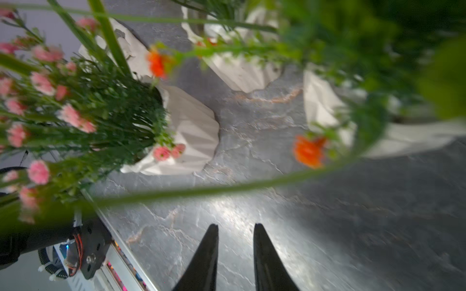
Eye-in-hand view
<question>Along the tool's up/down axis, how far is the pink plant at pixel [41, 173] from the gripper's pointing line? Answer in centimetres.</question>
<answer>up 4.6 centimetres</answer>
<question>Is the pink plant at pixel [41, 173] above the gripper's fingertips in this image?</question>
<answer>yes</answer>
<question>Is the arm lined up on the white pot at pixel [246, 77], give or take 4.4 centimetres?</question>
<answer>no</answer>
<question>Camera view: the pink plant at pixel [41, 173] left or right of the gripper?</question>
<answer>left</answer>
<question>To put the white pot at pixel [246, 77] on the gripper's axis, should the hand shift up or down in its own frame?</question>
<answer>up</answer>
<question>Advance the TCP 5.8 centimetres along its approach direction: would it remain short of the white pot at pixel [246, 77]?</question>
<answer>yes</answer>
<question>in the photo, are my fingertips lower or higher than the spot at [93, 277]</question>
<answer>higher</answer>
